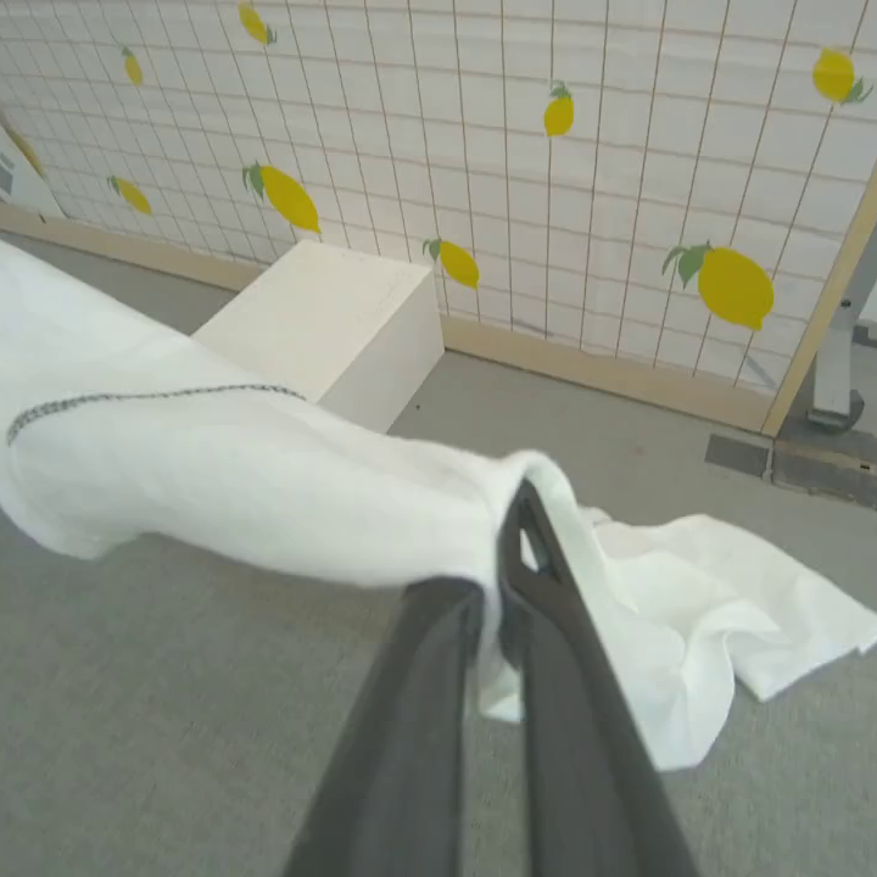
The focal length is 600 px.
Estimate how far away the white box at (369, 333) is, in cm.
82.2
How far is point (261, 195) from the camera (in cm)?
85.1
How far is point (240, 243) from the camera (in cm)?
94.3
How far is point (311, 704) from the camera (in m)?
0.222
